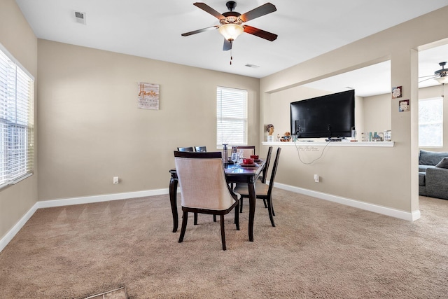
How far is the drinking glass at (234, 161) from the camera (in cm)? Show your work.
Edge pixels: (234, 152), (234, 167)
Real span ≈ 20.6 cm
Apparent span = 167 − 152 = 15 px
Focal length ≈ 220 px
Distance from the camera = focal length × real span ÷ apparent span = 220 × 20.6 ÷ 15 = 302.1 cm
